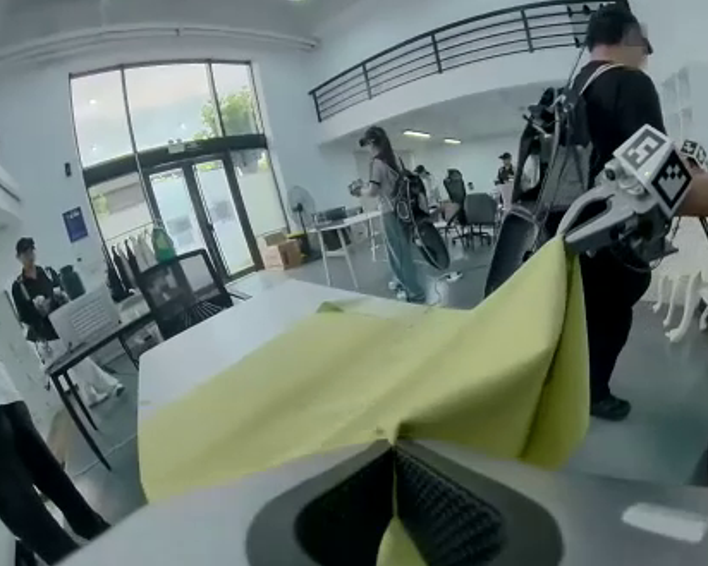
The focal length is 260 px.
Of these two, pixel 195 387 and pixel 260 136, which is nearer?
pixel 195 387

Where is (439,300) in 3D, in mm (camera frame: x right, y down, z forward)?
(779, 150, 2299)

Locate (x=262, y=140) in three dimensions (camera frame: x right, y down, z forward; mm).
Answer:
(-1933, -2969, 5086)

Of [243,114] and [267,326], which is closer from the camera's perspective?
[267,326]

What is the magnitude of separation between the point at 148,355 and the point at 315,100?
6.54 metres

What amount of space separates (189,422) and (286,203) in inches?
218.87

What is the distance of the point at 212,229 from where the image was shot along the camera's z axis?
15.024ft

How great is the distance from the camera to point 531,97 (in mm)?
3366

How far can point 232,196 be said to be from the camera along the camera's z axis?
15.799 feet

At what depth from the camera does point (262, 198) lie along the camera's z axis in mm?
5292

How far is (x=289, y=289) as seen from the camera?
106.9 centimetres

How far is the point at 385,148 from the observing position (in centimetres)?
206.9

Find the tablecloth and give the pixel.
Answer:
[413,369]

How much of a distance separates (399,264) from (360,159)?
5.58 metres

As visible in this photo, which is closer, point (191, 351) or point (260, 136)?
point (191, 351)

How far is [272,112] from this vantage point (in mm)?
4944

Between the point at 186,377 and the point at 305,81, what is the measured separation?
22.529 feet

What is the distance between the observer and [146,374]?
2.215 ft
